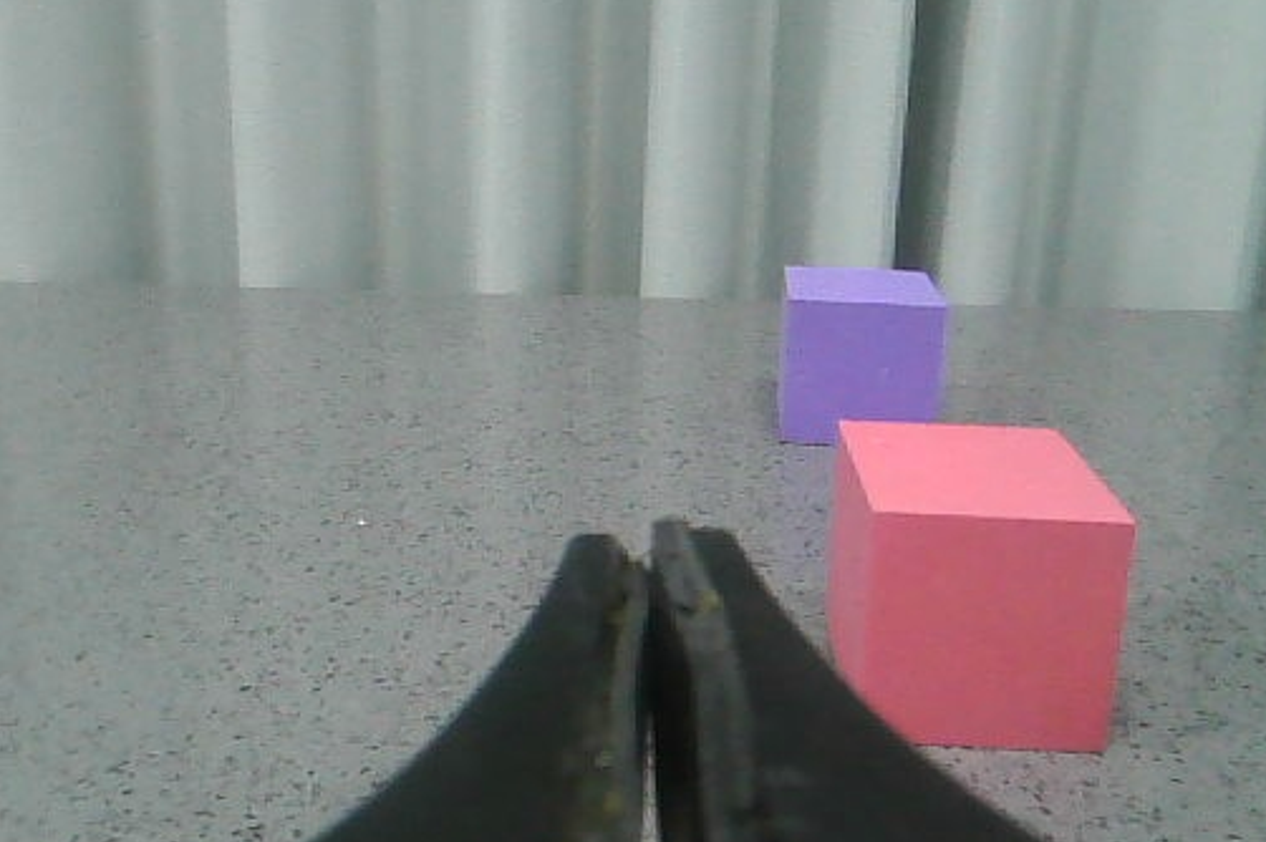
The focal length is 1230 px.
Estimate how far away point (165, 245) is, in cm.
73.8
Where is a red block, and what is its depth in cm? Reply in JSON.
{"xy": [972, 581], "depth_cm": 28.7}
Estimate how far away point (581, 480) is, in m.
0.451
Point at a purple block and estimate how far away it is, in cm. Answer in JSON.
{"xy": [863, 354], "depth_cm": 48.1}
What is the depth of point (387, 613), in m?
0.352
